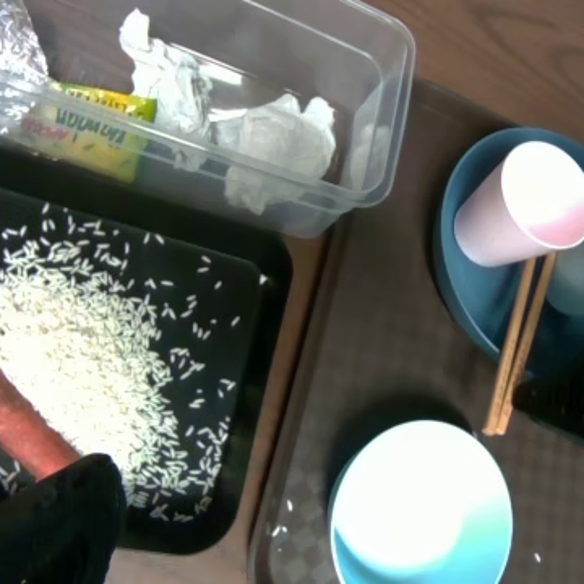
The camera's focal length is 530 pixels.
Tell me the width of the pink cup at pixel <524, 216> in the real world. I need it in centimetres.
Around 7.0 centimetres.
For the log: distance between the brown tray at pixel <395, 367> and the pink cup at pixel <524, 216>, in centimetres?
Around 13.7 centimetres.
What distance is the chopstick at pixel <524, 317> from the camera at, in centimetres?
Around 39.4 centimetres.
